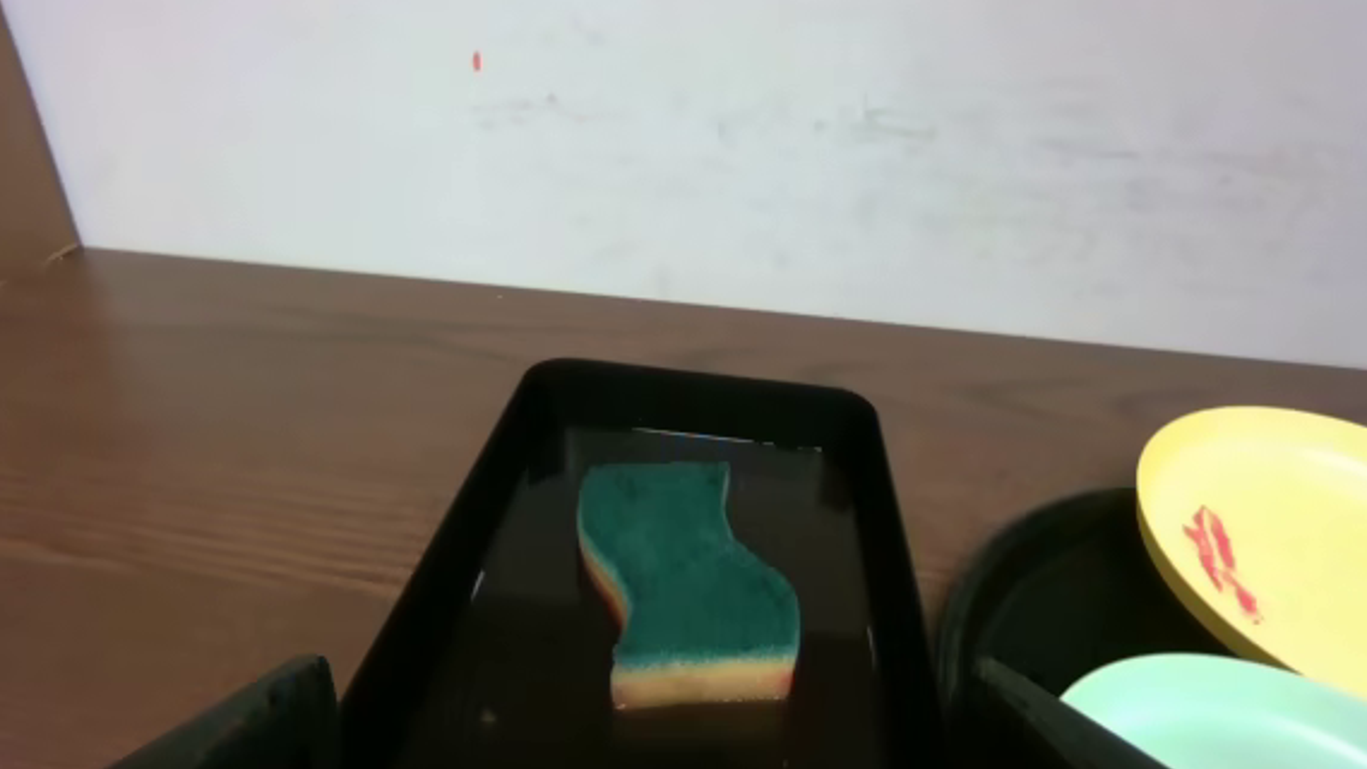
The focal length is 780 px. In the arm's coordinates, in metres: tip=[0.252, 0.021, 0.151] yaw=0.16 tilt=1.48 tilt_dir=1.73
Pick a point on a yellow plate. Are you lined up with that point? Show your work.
Yellow plate: pixel (1274, 486)
Spot straight below the gripper: below the image
Error right in the image ≈ 0.322 m
Error up in the image ≈ 0.254 m
Image right, in the arm's axes = (cos(yaw), sin(yaw)) = (cos(0.16), sin(0.16)) = (0.987, 0.159)
Image up, in the arm's axes = (-sin(yaw), cos(yaw)) = (-0.159, 0.987)
Move = error right * image right + error up * image up = 0.322 * (0.987, 0.159) + 0.254 * (-0.159, 0.987) = (0.277, 0.302) m
Target = tip + move = (0.252, 0.021) + (0.277, 0.302) = (0.529, 0.323) m
Distance to move = sqrt(0.277^2 + 0.302^2) = 0.410 m
Lined up (within 0.02 m)? 0.410 >= 0.02, so no
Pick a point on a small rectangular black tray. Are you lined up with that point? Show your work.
Small rectangular black tray: pixel (500, 762)
Spot straight below the gripper: below the image
Error right in the image ≈ -0.040 m
Error up in the image ≈ 0.104 m
Image right, in the arm's axes = (cos(yaw), sin(yaw)) = (cos(0.16), sin(0.16)) = (0.987, 0.159)
Image up, in the arm's axes = (-sin(yaw), cos(yaw)) = (-0.159, 0.987)
Move = error right * image right + error up * image up = -0.040 * (0.987, 0.159) + 0.104 * (-0.159, 0.987) = (-0.056, 0.096) m
Target = tip + move = (0.252, 0.021) + (-0.056, 0.096) = (0.196, 0.117) m
Distance to move = sqrt((-0.056)^2 + 0.096^2) = 0.111 m
Lined up (within 0.02 m)? 0.111 >= 0.02, so no
